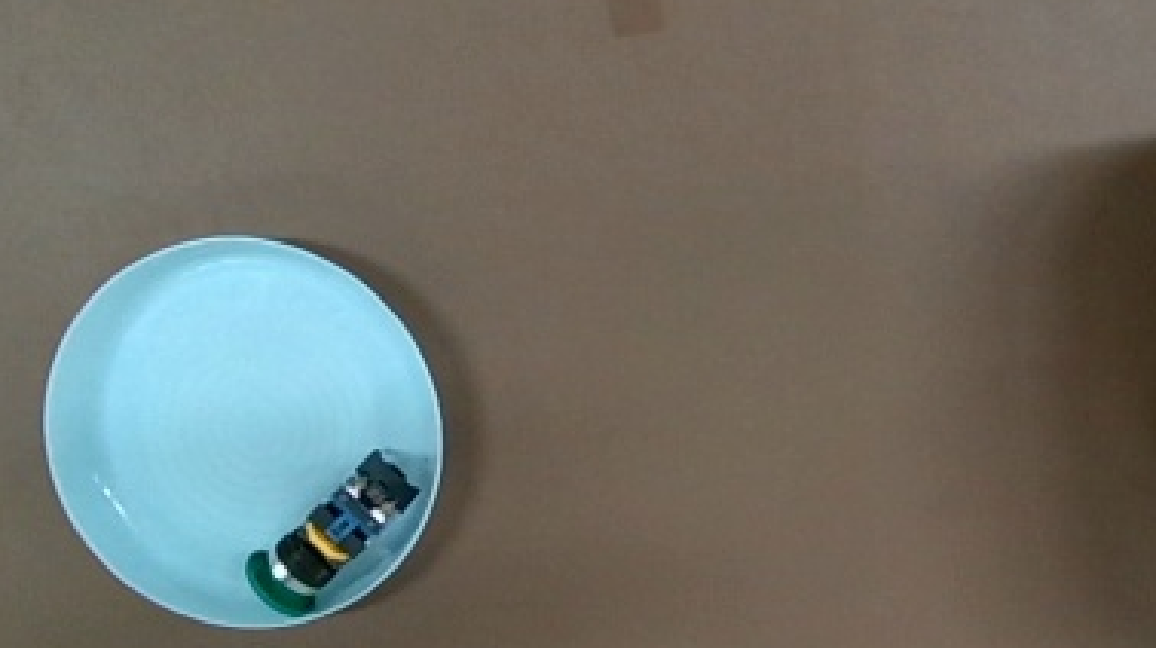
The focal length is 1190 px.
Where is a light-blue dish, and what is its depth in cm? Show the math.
Location: (233, 371)
Opposite edges: (100, 290), (386, 575)
Apparent span = √((386 − 100)² + (575 − 290)²) = 404 px
Real span ≈ 18.5 cm
Distance from the camera = focal length × real span ÷ apparent span = 1190 × 18.5 ÷ 404 = 54.5 cm
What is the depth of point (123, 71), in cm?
54.3
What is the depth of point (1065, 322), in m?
0.56
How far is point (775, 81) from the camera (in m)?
0.54
